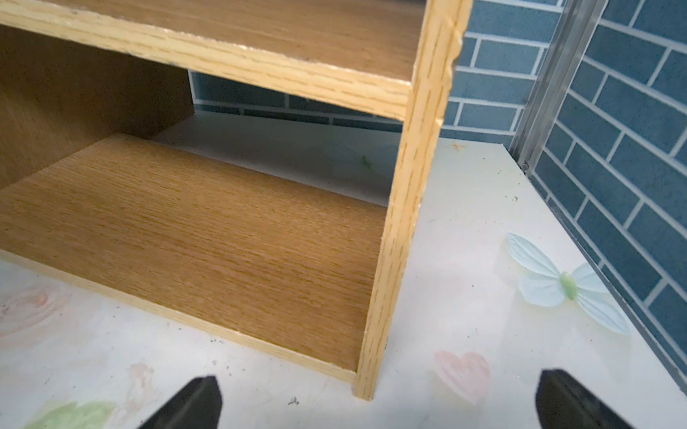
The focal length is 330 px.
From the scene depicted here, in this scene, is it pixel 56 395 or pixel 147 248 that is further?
pixel 147 248

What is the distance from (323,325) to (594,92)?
422 mm

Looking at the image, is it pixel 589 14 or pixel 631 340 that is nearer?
pixel 631 340

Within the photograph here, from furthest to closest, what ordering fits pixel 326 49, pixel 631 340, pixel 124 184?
pixel 124 184, pixel 631 340, pixel 326 49

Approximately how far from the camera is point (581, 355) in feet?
0.79

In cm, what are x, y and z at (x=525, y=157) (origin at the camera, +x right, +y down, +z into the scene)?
(28.6, -8.3, 49.8)

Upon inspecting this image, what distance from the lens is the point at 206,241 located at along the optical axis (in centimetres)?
26.3

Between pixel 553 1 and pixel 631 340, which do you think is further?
pixel 553 1

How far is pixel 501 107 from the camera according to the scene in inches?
19.37

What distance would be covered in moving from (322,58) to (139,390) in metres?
0.20

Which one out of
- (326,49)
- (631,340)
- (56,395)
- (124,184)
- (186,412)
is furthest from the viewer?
(124,184)

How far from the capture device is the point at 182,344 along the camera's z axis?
222mm

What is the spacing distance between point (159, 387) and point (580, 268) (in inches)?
13.59

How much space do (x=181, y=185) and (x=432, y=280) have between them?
235mm

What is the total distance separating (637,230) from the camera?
1.088 feet

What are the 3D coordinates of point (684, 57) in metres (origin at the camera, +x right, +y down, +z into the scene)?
(0.319, -0.137, 0.281)

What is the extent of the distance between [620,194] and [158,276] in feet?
1.49

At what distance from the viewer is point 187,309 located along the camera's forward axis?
0.22 metres

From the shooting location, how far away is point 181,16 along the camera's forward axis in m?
0.13

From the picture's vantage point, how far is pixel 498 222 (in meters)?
0.35

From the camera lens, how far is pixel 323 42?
12.5 centimetres

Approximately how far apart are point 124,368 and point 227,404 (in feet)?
0.21

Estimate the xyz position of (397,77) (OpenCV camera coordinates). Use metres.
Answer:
(0.017, -0.041, 0.102)
